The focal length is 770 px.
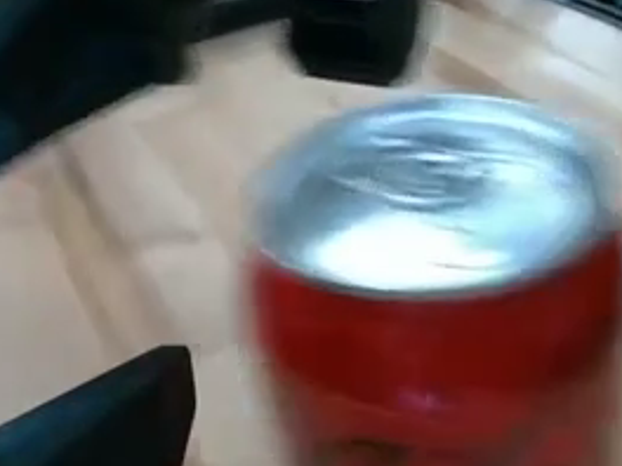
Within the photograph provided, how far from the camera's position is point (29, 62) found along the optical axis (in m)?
0.173

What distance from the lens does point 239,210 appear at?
0.343 metres

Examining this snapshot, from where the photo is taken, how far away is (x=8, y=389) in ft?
0.900

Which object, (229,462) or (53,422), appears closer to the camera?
(53,422)

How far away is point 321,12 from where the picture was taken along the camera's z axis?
0.194 m

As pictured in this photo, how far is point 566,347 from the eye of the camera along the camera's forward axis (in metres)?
0.109

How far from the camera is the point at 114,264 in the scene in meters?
0.325

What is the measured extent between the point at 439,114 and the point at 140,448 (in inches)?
3.15

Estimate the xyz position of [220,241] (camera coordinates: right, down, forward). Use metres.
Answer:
(-0.037, 0.004, 0.327)

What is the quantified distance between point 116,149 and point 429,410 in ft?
1.079

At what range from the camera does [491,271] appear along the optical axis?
0.340ft

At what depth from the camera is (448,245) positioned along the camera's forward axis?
109 millimetres

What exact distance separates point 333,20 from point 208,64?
302 millimetres

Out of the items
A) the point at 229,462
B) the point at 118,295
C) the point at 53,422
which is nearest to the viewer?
the point at 53,422

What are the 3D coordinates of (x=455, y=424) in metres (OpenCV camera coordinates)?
(0.022, 0.028, 0.111)

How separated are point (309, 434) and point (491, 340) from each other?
3.7 centimetres

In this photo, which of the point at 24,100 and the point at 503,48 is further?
the point at 503,48

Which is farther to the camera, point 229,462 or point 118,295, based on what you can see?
point 118,295

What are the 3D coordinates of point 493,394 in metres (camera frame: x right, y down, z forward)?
(0.027, 0.024, 0.109)

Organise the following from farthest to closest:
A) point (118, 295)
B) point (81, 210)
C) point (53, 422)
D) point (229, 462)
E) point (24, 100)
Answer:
point (81, 210) > point (118, 295) > point (229, 462) > point (24, 100) > point (53, 422)

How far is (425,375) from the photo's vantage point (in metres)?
0.107

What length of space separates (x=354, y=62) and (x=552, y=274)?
105mm

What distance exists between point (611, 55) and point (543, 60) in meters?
0.038
